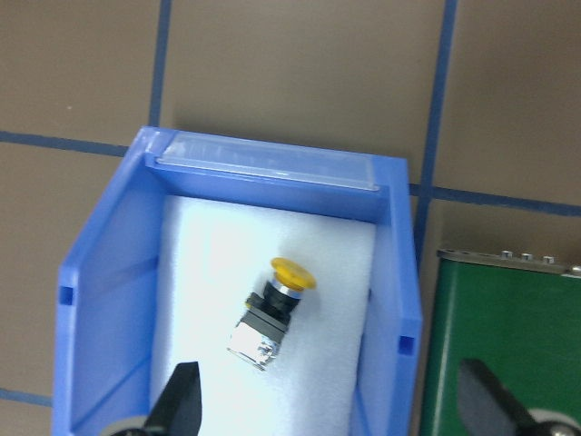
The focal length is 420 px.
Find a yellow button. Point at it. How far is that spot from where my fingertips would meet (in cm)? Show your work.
Where the fingertips would meet: at (325, 370), depth ≈ 16.0 cm
Yellow button: at (291, 274), depth ≈ 30.1 cm
Forward = object depth - fingertip depth = 30.1 - 16.0 = 14.1 cm
Right of the fingertips ≈ -1.3 cm
Down from the fingertips ≈ -1.8 cm
Straight-line distance = √(forward² + right² + down²) = √(14.1² + (-1.3)² + (-1.8)²) = 14.3 cm
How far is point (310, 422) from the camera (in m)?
0.34
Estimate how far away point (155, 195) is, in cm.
32.9
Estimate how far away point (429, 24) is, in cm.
34.8
